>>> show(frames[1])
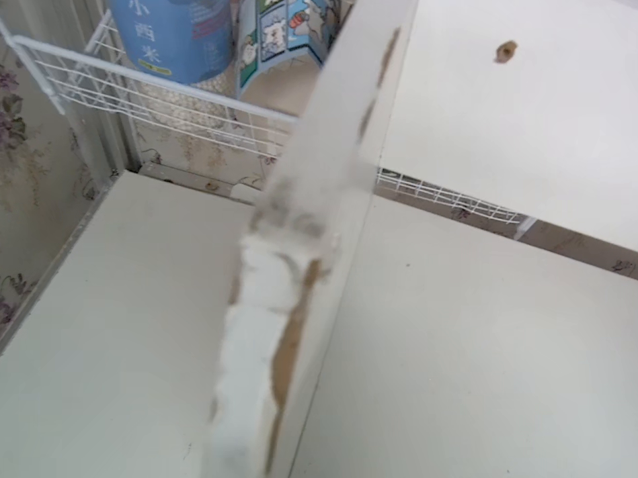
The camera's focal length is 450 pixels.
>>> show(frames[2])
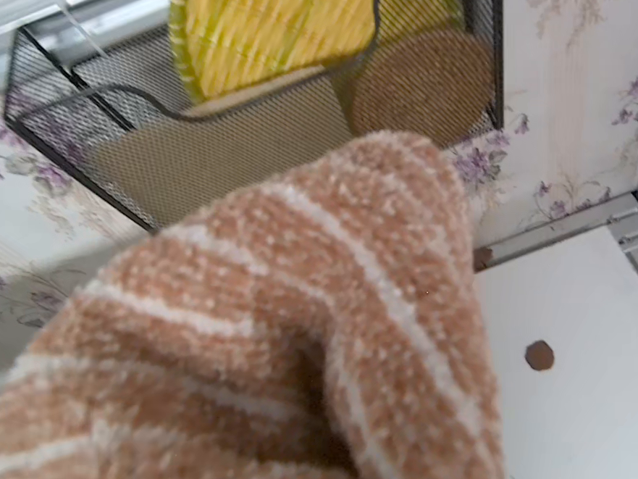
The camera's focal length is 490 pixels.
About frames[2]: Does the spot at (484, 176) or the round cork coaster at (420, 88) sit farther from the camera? The spot at (484, 176).
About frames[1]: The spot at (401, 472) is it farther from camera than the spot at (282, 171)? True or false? True.
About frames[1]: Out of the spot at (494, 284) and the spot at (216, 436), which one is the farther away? The spot at (494, 284).
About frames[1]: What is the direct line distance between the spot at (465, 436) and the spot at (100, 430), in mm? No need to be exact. About 335 millimetres.
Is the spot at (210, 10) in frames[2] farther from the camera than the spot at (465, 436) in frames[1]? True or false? True.
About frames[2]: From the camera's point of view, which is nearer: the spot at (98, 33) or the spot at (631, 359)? The spot at (98, 33).
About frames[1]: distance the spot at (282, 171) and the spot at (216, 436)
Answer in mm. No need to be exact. About 40 millimetres.
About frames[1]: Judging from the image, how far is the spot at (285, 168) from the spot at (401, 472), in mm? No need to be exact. About 121 millimetres.
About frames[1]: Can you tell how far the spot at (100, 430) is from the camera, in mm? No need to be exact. About 392 millimetres.
